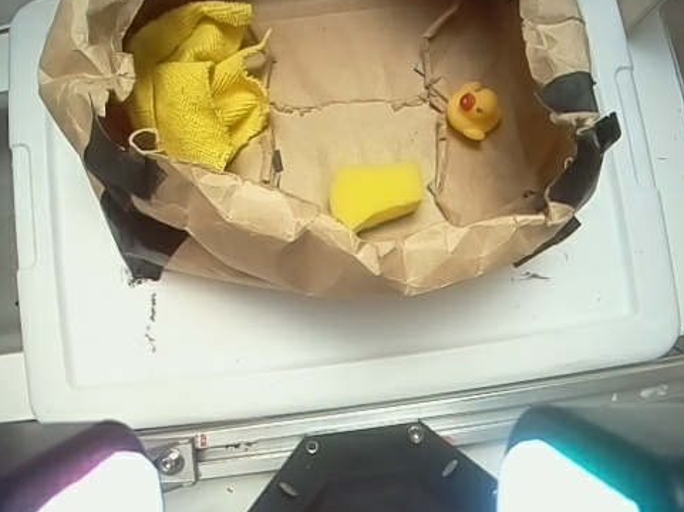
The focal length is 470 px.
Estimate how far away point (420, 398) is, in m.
0.278
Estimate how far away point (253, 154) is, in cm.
28.9
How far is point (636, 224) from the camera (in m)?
0.284
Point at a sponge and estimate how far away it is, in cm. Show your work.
Position in the image: (377, 195)
Edges: (330, 201), (424, 195)
Size in pixels = sqrt((424 - 330)^2 + (201 - 195)^2) = 94 px
Physical size: about 5.4 cm
Depth = focal length * physical size / size in pixels = 470 * 5.4 / 94 = 27.0 cm
